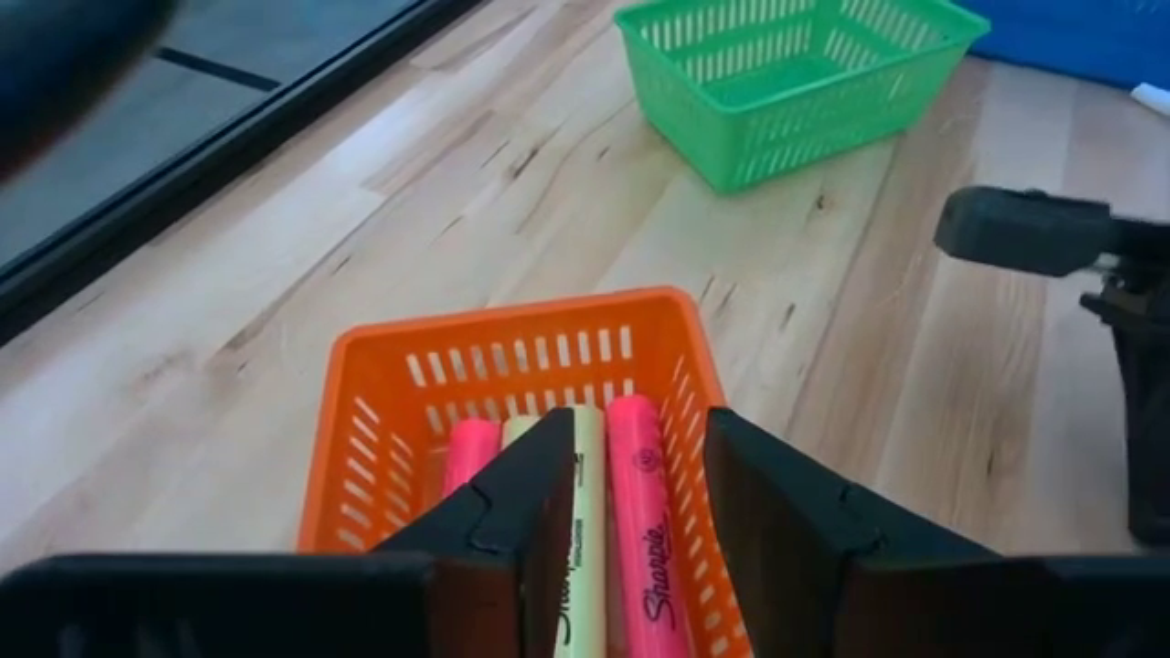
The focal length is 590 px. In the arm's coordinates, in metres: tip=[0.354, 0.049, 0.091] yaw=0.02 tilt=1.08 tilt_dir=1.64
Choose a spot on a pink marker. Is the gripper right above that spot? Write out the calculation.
Pink marker: at (651, 585)
Spot straight below the gripper: (650, 585)
Offset right in the image ≈ 0.000 m
Offset up in the image ≈ 0.000 m
Image right, in the arm's axes = (cos(yaw), sin(yaw)) = (cos(0.02), sin(0.02)) = (1.000, 0.020)
Image up, in the arm's axes = (-sin(yaw), cos(yaw)) = (-0.020, 1.000)
Move = offset right · image right + offset up · image up = 0.000 · (1.000, 0.020) + 0.000 · (-0.020, 1.000) = (0.000, 0.000) m
Target = tip + move = (0.354, 0.049) + (0.000, 0.000) = (0.354, 0.049) m
Length of the move = √(0.000² + 0.000²) = 0.000 m
Lined up (within 0.02 m)? 0.000 < 0.02, so yes
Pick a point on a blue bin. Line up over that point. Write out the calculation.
Blue bin: at (1099, 39)
Spot straight below the gripper: (650, 585)
Offset right in the image ≈ 0.265 m
Offset up in the image ≈ 0.276 m
Image right, in the arm's axes = (cos(yaw), sin(yaw)) = (cos(0.02), sin(0.02)) = (1.000, 0.020)
Image up, in the arm's axes = (-sin(yaw), cos(yaw)) = (-0.020, 1.000)
Move = offset right · image right + offset up · image up = 0.265 · (1.000, 0.020) + 0.276 · (-0.020, 1.000) = (0.259, 0.281) m
Target = tip + move = (0.354, 0.049) + (0.259, 0.281) = (0.613, 0.330) m
Length of the move = √(0.259² + 0.281²) = 0.382 m
Lined up before moving (within 0.02 m)? 0.382 ≥ 0.02, so no
